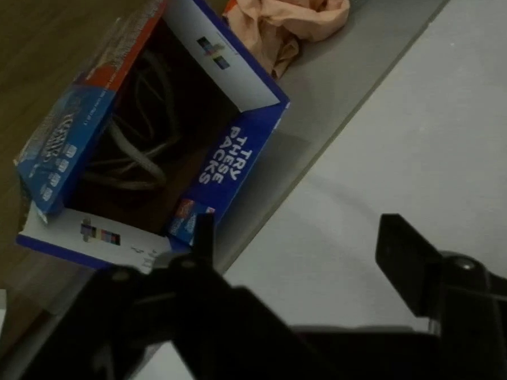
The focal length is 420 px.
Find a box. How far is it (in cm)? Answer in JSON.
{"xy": [98, 224], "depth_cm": 41.3}
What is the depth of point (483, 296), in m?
0.100
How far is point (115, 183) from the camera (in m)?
0.564
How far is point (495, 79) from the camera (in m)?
0.380
